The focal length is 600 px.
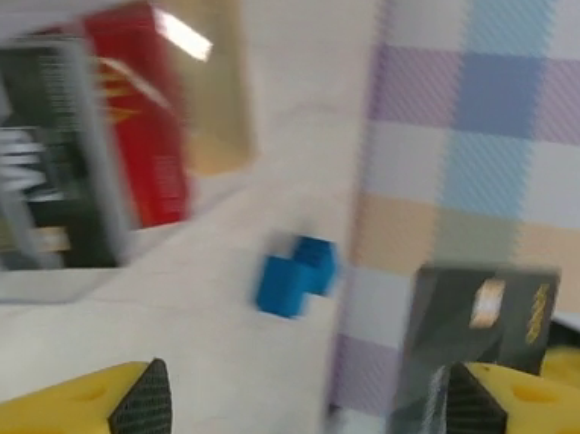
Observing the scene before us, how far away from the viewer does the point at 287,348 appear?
0.548m

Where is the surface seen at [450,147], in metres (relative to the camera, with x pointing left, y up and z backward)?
(-0.182, 0.079, -0.669)

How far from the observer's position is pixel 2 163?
0.211 metres

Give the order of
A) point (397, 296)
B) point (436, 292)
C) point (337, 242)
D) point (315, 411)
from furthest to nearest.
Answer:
point (397, 296)
point (315, 411)
point (337, 242)
point (436, 292)

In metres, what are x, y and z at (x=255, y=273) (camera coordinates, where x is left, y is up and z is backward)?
(0.026, -0.043, -0.462)

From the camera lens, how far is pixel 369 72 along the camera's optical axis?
1.987 ft

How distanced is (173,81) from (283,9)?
0.219 m

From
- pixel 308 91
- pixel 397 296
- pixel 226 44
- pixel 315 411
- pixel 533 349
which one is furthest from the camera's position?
pixel 397 296

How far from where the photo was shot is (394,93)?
0.688m

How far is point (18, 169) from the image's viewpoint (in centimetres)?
21.2

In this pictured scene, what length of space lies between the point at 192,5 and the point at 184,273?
0.626 feet

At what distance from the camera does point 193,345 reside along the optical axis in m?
0.402

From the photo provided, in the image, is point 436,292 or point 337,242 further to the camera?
point 337,242

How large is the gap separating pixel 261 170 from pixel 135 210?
206 millimetres

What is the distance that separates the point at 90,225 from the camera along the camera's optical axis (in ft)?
0.735

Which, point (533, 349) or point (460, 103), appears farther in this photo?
point (460, 103)

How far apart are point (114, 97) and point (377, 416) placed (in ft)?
2.023

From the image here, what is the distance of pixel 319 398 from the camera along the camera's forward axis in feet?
2.149

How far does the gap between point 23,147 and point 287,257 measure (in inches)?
12.65

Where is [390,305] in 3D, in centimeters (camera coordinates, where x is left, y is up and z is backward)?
(-12.0, -10.4, -71.6)

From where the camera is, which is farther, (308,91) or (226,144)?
(308,91)

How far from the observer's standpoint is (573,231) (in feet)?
2.050

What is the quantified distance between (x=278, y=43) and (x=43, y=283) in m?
0.239
